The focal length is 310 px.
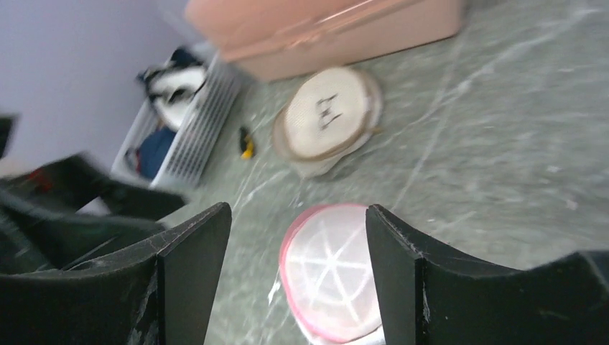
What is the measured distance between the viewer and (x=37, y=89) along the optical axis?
2.147 feet

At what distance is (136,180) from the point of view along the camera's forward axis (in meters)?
0.658

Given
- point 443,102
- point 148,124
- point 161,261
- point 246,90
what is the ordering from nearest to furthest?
point 161,261 → point 443,102 → point 246,90 → point 148,124

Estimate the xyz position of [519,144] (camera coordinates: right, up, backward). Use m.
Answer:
(0.227, 0.029, -0.335)

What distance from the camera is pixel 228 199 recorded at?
601 millimetres

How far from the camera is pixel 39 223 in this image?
0.221 meters

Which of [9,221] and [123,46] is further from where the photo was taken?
[123,46]

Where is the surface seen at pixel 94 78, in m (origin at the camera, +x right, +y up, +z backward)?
(-0.514, 0.220, -0.734)

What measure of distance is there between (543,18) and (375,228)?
413 millimetres

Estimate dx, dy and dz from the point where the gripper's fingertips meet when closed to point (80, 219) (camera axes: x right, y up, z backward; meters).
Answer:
(-0.165, -0.017, -0.080)

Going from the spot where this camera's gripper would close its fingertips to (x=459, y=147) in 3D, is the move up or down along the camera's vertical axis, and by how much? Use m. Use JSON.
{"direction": "up", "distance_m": 0.047}

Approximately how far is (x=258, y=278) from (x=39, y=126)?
588mm

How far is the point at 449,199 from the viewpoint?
0.357 metres

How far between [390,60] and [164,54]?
0.667 meters

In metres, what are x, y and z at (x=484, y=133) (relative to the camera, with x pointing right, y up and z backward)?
(0.204, 0.044, -0.363)

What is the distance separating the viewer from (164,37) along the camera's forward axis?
86.5 centimetres

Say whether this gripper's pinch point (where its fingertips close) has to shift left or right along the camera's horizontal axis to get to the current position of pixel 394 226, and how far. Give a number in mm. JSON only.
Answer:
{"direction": "right", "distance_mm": 35}

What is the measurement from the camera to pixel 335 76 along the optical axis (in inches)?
19.69

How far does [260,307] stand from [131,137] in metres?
0.552

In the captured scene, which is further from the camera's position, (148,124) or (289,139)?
(148,124)

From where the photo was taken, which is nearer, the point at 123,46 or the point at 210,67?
the point at 210,67

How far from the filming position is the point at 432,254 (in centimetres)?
8.2

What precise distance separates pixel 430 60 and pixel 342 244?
29.4cm

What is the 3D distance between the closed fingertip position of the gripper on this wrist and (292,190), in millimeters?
362

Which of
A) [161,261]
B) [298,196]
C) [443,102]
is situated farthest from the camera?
[298,196]

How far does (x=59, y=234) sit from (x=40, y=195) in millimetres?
37

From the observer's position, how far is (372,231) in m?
0.134
